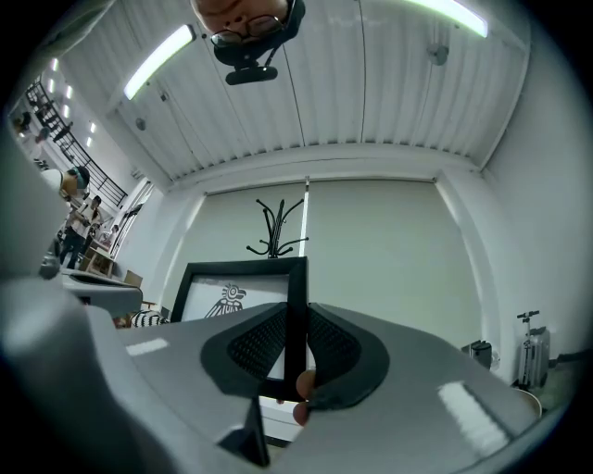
**Order point (224, 244) and point (408, 229) by distance to the camera: which is closest?**
point (408, 229)

**From the camera's point of view, how much farther is point (191, 217) than point (261, 106) (meters)? Just the number.**
0.63

**Determine whether point (380, 180) is positioned at a distance of less than 2.7 metres from the camera. Answer yes or no.**
yes

